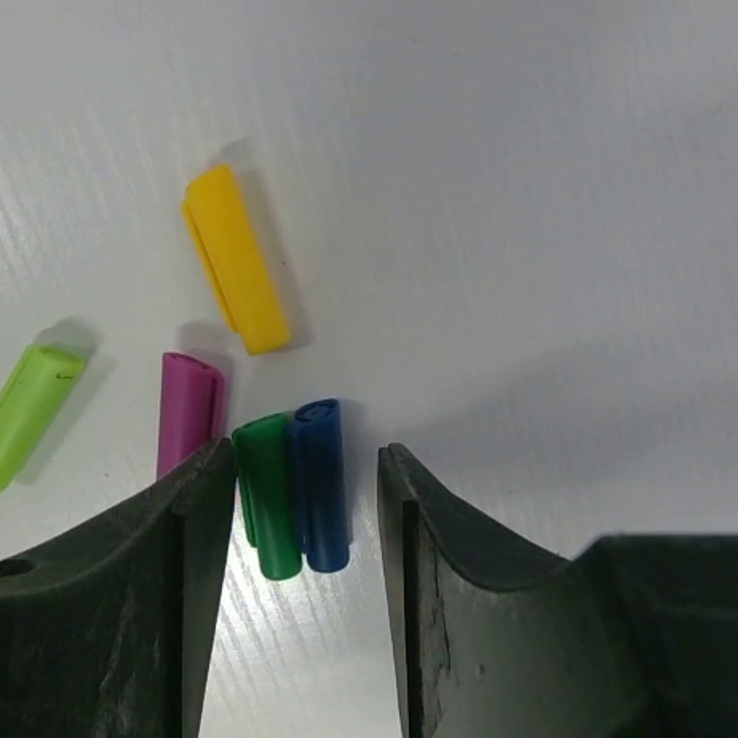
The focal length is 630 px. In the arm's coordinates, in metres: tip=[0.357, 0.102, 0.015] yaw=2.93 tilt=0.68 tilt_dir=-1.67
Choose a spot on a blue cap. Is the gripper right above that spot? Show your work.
Blue cap: at (312, 432)
Spot straight below the gripper: (317, 449)
Error right in the image ≈ 0.000 m
Error up in the image ≈ 0.007 m
Image right, in the arm's axes = (cos(yaw), sin(yaw)) = (cos(2.93), sin(2.93)) = (-0.978, 0.210)
Image up, in the arm's axes = (-sin(yaw), cos(yaw)) = (-0.210, -0.978)
Move = error right × image right + error up × image up = 0.000 × (-0.978, 0.210) + 0.007 × (-0.210, -0.978) = (-0.001, -0.007) m
New position = tip + move = (0.357, 0.102) + (-0.001, -0.007) = (0.356, 0.095) m
Length of the move = √((-0.001)² + (-0.007)²) = 0.007 m
Lined up (within 0.02 m)? 0.007 < 0.02, so yes
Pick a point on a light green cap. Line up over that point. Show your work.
Light green cap: at (47, 371)
Spot straight below the gripper: (317, 449)
Error right in the image ≈ -0.063 m
Error up in the image ≈ 0.019 m
Image right, in the arm's axes = (cos(yaw), sin(yaw)) = (cos(2.93), sin(2.93)) = (-0.978, 0.210)
Image up, in the arm's axes = (-sin(yaw), cos(yaw)) = (-0.210, -0.978)
Move = error right × image right + error up × image up = -0.063 × (-0.978, 0.210) + 0.019 × (-0.210, -0.978) = (0.058, -0.032) m
New position = tip + move = (0.357, 0.102) + (0.058, -0.032) = (0.415, 0.070) m
Length of the move = √(0.058² + (-0.032)²) = 0.066 m
Lined up before moving (within 0.02 m)? 0.066 ≥ 0.02, so no
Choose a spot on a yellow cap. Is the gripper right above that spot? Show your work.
Yellow cap: at (213, 203)
Spot straight below the gripper: (317, 449)
Error right in the image ≈ -0.022 m
Error up in the image ≈ 0.057 m
Image right, in the arm's axes = (cos(yaw), sin(yaw)) = (cos(2.93), sin(2.93)) = (-0.978, 0.210)
Image up, in the arm's axes = (-sin(yaw), cos(yaw)) = (-0.210, -0.978)
Move = error right × image right + error up × image up = -0.022 × (-0.978, 0.210) + 0.057 × (-0.210, -0.978) = (0.010, -0.060) m
New position = tip + move = (0.357, 0.102) + (0.010, -0.060) = (0.367, 0.042) m
Length of the move = √(0.010² + (-0.060)²) = 0.061 m
Lined up (within 0.02 m)? 0.061 ≥ 0.02, so no
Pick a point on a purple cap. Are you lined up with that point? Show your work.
Purple cap: at (192, 411)
Spot straight below the gripper: (317, 449)
Error right in the image ≈ -0.030 m
Error up in the image ≈ 0.010 m
Image right, in the arm's axes = (cos(yaw), sin(yaw)) = (cos(2.93), sin(2.93)) = (-0.978, 0.210)
Image up, in the arm's axes = (-sin(yaw), cos(yaw)) = (-0.210, -0.978)
Move = error right × image right + error up × image up = -0.030 × (-0.978, 0.210) + 0.010 × (-0.210, -0.978) = (0.027, -0.016) m
New position = tip + move = (0.357, 0.102) + (0.027, -0.016) = (0.384, 0.086) m
Length of the move = √(0.027² + (-0.016)²) = 0.031 m
Lined up (within 0.02 m)? 0.031 ≥ 0.02, so no
